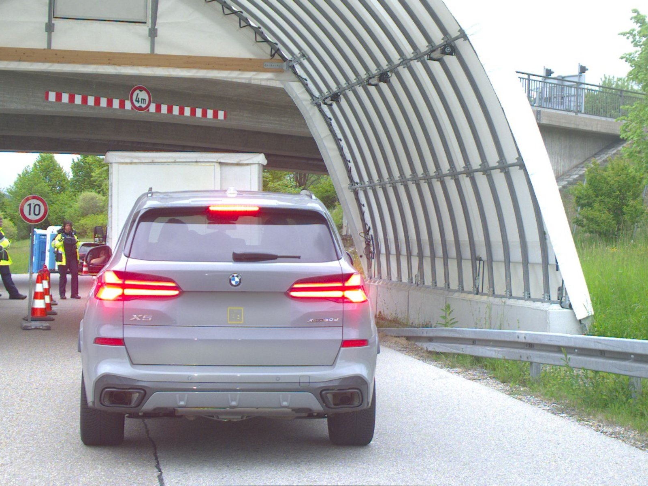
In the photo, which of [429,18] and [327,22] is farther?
[327,22]

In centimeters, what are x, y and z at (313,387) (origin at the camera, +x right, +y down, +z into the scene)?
(-6, 88, 852)

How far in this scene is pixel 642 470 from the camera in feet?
29.3

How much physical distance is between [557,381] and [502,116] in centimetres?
540

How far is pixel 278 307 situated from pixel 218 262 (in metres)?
0.47

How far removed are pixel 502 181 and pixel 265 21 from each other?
331 inches

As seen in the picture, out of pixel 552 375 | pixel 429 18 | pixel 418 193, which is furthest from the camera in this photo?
pixel 418 193

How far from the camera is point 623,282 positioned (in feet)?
60.1

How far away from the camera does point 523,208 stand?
18806 millimetres

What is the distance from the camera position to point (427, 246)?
939 inches

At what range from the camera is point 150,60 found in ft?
84.7

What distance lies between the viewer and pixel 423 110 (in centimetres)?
2133

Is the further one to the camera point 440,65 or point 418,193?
point 418,193

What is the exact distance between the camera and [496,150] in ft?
62.4

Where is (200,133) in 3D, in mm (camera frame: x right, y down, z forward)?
(-4147, -3661, 46540)

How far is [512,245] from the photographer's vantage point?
766 inches

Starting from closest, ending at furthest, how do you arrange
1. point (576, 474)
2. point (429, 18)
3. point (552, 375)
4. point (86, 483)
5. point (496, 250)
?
point (86, 483)
point (576, 474)
point (552, 375)
point (429, 18)
point (496, 250)

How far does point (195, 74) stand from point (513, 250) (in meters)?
8.99

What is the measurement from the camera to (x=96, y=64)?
2566 cm

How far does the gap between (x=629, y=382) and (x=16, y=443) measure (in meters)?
5.39

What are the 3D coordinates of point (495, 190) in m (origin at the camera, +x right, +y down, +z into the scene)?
(2.42, -0.73, 19.63)

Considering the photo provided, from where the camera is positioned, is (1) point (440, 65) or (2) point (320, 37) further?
(2) point (320, 37)

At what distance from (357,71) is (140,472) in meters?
15.8
